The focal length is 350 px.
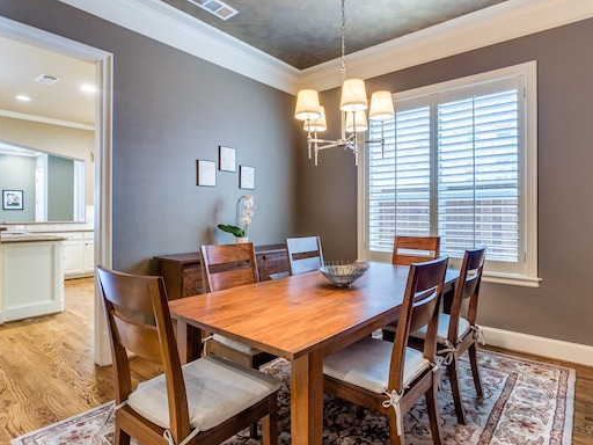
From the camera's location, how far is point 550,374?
8.20 ft

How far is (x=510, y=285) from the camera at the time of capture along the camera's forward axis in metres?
3.00

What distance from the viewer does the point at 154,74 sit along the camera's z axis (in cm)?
308

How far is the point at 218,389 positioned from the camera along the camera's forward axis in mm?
1358

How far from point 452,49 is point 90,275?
7.10 meters

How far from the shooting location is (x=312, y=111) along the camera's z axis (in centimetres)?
218

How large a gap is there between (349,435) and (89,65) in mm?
4386

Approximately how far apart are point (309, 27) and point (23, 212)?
8671mm

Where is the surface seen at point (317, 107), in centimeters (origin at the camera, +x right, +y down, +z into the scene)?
(14, -74, 222)

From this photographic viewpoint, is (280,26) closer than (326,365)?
No

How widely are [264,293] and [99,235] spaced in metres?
1.68

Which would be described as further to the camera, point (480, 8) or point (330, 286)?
point (480, 8)

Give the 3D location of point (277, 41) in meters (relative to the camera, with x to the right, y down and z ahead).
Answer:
(-0.19, -1.86, 3.55)

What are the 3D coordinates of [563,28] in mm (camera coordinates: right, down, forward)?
(2153, -1564, 2720)

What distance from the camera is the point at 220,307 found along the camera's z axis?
160 centimetres

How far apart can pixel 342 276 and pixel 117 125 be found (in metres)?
2.20

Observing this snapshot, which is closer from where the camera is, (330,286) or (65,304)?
(330,286)

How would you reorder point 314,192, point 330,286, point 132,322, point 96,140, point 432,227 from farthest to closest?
point 314,192
point 432,227
point 96,140
point 330,286
point 132,322

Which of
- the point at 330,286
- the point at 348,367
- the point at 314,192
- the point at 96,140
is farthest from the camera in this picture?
the point at 314,192

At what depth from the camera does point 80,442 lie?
184 cm

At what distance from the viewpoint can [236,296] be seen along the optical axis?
1821mm

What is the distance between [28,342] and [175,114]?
98.7 inches

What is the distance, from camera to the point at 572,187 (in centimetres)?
270
